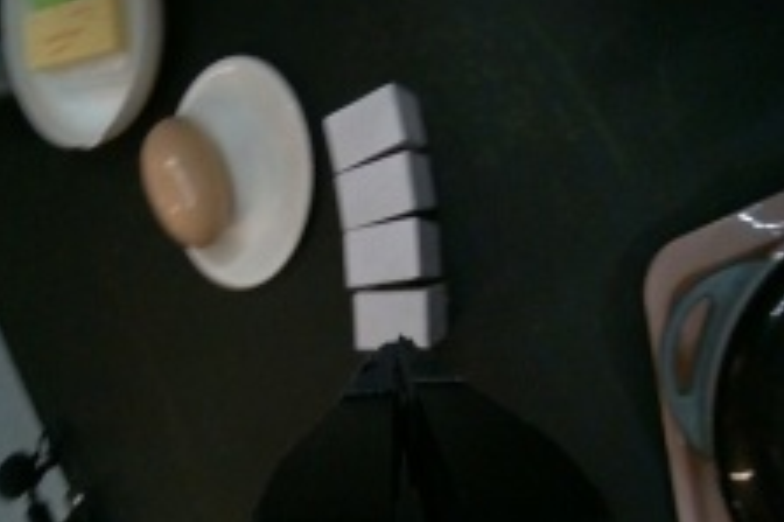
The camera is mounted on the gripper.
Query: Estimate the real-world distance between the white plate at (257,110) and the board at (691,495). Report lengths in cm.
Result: 27.7cm
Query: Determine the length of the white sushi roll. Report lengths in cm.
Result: 5.0cm
